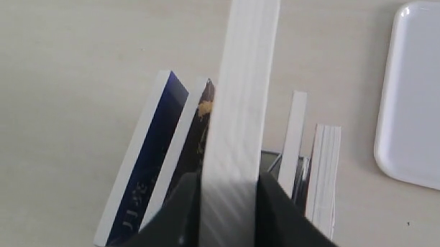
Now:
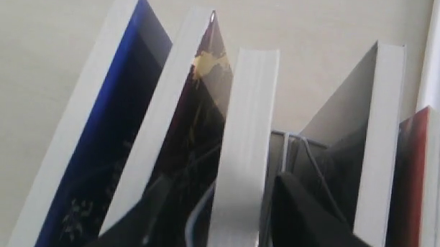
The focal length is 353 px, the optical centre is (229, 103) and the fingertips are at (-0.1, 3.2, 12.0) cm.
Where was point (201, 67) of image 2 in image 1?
[203, 109]
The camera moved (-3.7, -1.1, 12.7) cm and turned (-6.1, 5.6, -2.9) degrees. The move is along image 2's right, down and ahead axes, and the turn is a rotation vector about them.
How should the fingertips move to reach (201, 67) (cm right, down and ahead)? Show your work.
Same point in image 1: (203, 109)
Lens distortion: small
Without the rotation = (203, 109) rotated by (6.1, -5.6, 2.9) degrees = (168, 69)
Parallax in x = 168 - 201 = -33 px
Pixels from centre = 168 - 229 = -61 px
Depth = (focal length · move right - pixels from centre · move ahead) / parallax = (353 · (-3.7) - (-61) · 12.7) / (-33) = (-1306.1 - (-774.7)) / (-33) = -531.4 / (-33) = 16.1 cm
Right of the camera = (x - centre x) · depth / focal length = (201 - 229) · 16.1 / 353 = -1.3 cm
Down from the camera = (y - centre y) · depth / focal length = (67 - 103) · 16.1 / 353 = -1.6 cm
Offset = (right, down, depth) - fingertips = (-1.3, -1.6, 16.1) - (-0.1, 3.2, 12.0) = (-1.2, -4.8, 4.1) cm
If I closed now, would that point be between the fingertips? no
